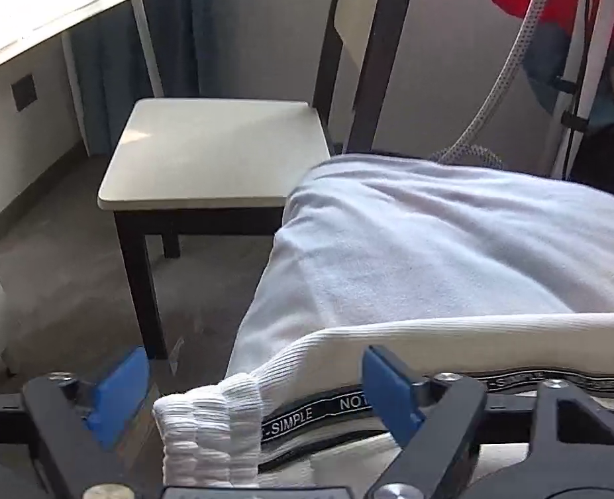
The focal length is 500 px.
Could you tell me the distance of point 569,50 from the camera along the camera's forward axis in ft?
2.65

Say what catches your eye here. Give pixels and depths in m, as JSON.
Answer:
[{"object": "cuff", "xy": [208, 436], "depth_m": 0.170}]

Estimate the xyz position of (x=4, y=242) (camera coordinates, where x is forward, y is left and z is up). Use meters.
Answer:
(1.307, 0.911, 0.014)

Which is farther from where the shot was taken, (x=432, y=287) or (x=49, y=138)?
(x=49, y=138)

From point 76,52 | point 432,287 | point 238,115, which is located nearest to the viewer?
point 432,287

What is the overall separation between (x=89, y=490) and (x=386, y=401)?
80 mm

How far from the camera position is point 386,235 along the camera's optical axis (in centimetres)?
32.4

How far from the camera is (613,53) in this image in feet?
3.50

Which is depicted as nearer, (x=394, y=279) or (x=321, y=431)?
(x=321, y=431)

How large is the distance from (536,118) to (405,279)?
132.8cm

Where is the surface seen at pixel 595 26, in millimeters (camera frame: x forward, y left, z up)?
(710, -523, 385)

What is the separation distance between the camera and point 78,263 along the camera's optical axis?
127.1 centimetres

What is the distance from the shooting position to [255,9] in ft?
4.95

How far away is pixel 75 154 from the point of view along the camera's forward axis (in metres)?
1.62

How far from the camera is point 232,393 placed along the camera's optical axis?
185 millimetres

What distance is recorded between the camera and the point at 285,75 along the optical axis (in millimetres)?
1631

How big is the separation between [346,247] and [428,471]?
253 millimetres

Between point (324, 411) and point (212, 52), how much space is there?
5.145ft
